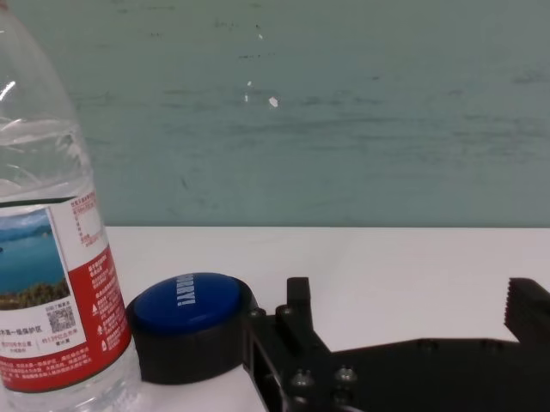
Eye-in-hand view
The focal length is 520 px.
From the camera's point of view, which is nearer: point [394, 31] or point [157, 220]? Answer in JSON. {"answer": "point [394, 31]"}
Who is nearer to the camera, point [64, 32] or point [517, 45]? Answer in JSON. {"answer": "point [517, 45]"}
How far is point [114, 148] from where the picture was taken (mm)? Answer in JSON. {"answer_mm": 546}
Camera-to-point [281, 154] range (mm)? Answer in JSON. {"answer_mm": 498}
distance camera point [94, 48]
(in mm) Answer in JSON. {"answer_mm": 514}
